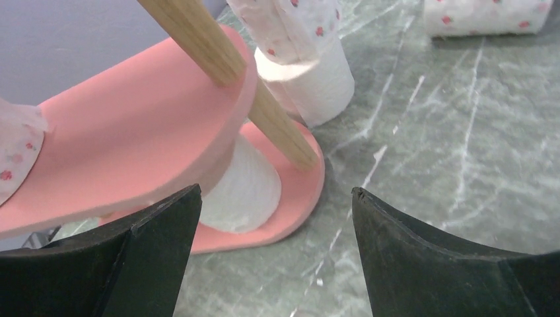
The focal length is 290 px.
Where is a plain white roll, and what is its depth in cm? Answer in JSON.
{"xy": [240, 203], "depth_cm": 29.4}
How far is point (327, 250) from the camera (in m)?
0.323
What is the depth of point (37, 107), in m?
0.310
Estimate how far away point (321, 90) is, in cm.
35.4
